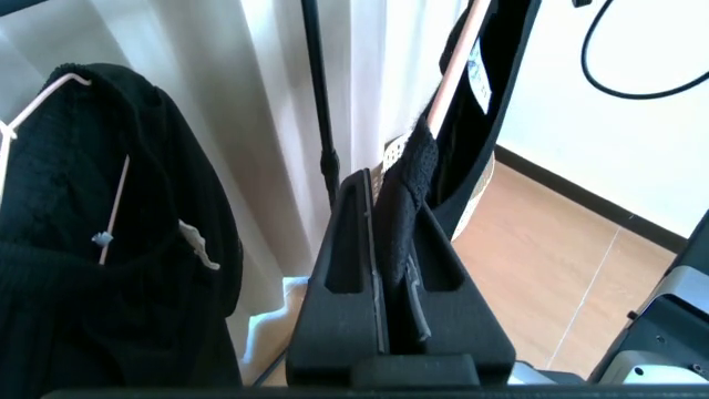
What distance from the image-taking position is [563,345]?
1213mm

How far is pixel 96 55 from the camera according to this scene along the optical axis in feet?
1.382

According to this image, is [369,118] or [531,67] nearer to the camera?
[369,118]

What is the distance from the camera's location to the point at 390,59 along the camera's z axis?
3.033ft

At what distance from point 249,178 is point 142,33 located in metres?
0.426

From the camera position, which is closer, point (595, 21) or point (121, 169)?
point (121, 169)

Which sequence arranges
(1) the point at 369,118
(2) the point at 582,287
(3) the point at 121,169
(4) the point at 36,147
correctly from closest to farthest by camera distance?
(4) the point at 36,147
(3) the point at 121,169
(1) the point at 369,118
(2) the point at 582,287

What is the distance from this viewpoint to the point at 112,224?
37.0 centimetres

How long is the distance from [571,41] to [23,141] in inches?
57.19

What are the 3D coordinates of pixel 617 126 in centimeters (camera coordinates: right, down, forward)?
(95.4, -25.9, 127.6)

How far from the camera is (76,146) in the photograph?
13.67 inches

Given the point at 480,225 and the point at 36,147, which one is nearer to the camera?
the point at 36,147

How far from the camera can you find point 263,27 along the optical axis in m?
0.622

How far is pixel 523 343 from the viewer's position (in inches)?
48.20

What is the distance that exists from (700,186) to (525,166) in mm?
598

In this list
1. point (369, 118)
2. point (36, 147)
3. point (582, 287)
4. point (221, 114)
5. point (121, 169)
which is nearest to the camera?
point (36, 147)

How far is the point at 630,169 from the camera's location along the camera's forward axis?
1335mm

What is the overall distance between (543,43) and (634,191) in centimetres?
67.1

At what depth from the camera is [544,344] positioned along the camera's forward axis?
1220mm

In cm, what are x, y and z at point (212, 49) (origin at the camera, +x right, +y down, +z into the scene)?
(-23.4, -25.2, 60.2)

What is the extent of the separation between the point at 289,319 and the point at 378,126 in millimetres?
766

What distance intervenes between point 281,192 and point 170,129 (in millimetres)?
488

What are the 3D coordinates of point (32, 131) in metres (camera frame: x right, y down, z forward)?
(-0.274, -0.058, 0.307)
